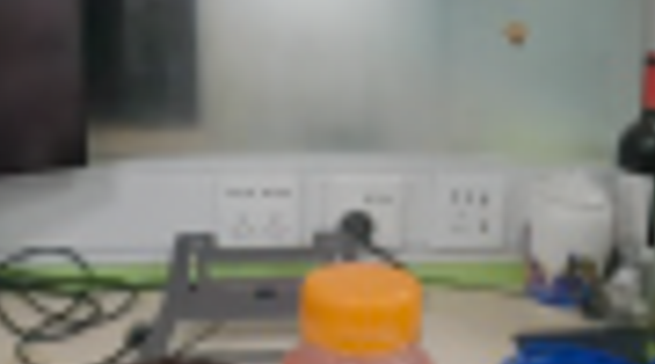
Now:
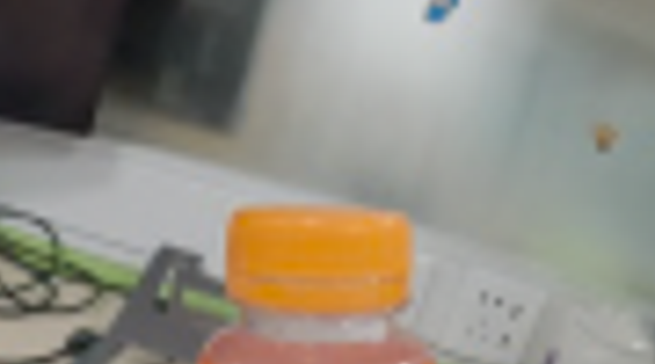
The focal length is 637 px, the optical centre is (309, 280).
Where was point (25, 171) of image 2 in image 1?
[36, 213]
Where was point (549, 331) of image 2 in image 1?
[517, 207]
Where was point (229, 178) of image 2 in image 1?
[211, 163]
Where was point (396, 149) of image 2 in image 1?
[344, 96]
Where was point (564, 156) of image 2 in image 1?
[486, 60]
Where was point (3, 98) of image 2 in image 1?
[3, 158]
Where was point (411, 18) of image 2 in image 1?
out of view
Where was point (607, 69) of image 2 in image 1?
out of view
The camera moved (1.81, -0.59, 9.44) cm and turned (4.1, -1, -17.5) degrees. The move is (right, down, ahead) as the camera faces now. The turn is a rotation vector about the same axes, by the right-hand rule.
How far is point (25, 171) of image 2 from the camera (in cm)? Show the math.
In image 1: (36, 213)
Lens distortion: too large to triangulate
Depth ≈ 59.5 cm
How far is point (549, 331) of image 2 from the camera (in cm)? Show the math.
In image 1: (517, 207)
Lens distortion: too large to triangulate
Depth ≈ 59.0 cm
